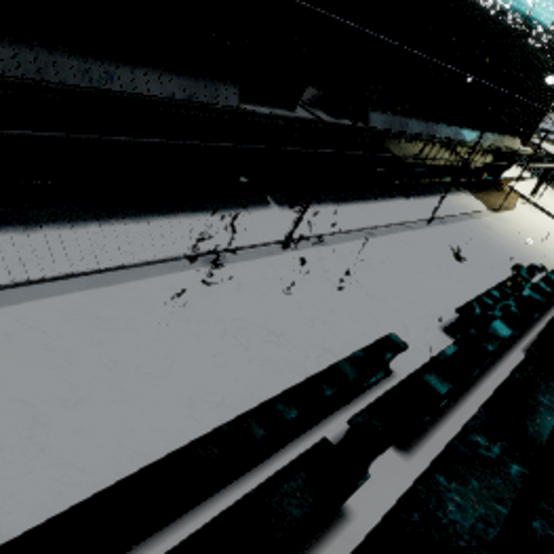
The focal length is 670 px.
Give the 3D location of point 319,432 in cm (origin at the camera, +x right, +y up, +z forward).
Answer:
(43, -131, 639)

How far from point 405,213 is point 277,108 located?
5146 millimetres

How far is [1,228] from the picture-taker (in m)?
6.43

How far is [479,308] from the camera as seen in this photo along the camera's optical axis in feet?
31.8

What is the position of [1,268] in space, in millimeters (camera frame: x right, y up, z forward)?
(-2173, 145, 6098)

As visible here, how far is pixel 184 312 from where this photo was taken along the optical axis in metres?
6.98

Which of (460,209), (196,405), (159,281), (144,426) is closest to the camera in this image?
(144,426)

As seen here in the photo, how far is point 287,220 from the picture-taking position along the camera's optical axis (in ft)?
32.2

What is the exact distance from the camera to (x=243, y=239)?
8.71m

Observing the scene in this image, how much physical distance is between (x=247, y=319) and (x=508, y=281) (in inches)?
232

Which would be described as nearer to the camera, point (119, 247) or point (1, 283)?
point (1, 283)

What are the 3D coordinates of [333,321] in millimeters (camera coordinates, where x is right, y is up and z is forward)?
(720, -474, 8235)

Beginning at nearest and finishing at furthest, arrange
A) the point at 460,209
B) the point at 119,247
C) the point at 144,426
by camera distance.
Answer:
the point at 144,426 < the point at 119,247 < the point at 460,209

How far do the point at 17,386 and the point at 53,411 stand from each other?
1.01 feet

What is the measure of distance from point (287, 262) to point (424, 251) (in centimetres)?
385

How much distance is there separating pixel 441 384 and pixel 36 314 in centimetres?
356

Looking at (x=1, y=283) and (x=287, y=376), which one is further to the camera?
(x=287, y=376)

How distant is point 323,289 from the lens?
28.8 ft

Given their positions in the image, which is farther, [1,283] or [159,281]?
[159,281]

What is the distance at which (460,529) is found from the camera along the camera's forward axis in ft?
6.42

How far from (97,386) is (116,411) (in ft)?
0.87

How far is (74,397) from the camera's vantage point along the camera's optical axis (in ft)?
18.0

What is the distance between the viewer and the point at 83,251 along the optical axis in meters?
6.83
